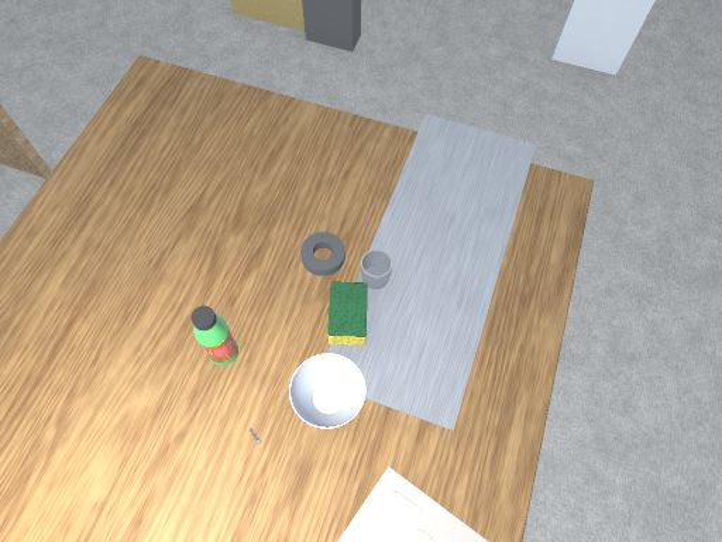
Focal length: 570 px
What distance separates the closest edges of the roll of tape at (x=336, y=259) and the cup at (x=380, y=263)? 3.4 centimetres
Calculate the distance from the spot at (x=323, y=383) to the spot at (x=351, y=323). 9.5 centimetres
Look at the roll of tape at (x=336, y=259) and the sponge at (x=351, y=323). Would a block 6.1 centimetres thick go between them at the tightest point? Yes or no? no
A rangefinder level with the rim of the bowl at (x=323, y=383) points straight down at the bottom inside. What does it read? 4.3 centimetres
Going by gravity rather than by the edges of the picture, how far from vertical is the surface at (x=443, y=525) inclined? 90 degrees
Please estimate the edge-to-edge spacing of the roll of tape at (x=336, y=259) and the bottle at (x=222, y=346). 15.9 centimetres
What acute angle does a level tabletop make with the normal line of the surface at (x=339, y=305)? 90 degrees
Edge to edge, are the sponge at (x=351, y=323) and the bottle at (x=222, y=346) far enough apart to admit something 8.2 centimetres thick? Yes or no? yes
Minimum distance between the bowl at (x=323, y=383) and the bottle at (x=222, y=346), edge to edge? 9.9 centimetres
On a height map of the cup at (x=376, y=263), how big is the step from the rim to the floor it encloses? 4.6 centimetres
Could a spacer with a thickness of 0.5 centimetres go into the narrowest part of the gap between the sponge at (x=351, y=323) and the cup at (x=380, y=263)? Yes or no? yes
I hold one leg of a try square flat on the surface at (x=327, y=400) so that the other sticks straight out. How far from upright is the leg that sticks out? 0 degrees
